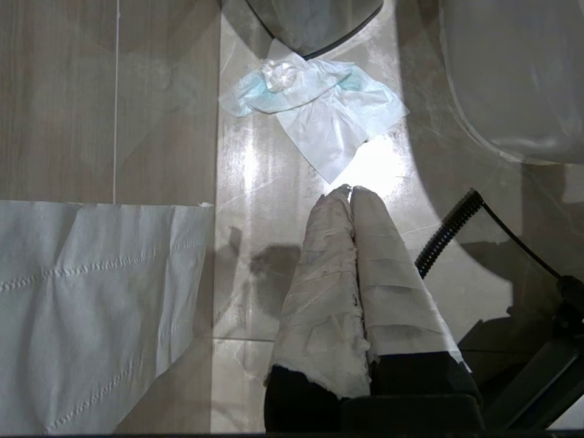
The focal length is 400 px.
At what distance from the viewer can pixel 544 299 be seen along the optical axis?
580mm

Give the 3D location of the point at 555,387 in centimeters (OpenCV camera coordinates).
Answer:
(25.1, 16.0, 35.7)

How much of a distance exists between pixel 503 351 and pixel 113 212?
0.616 metres

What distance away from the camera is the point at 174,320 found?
24.5 centimetres

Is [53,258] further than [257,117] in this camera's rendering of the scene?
No

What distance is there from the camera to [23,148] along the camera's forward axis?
24.3 centimetres

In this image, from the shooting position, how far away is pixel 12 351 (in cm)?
11.8

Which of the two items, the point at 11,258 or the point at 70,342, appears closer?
the point at 11,258

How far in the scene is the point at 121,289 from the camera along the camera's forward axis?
0.569 feet

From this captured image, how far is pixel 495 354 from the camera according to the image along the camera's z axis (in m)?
0.585

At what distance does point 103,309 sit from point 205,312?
432mm

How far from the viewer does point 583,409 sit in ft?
1.092

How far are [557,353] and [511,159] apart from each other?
306 millimetres

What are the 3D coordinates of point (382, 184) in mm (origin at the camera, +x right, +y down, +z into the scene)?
(137, -53, 595)

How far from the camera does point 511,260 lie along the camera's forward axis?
583mm

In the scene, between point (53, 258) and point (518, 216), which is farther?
point (518, 216)

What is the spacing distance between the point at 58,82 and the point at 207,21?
0.343 metres

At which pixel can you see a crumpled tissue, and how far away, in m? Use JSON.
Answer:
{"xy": [315, 103], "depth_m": 0.598}
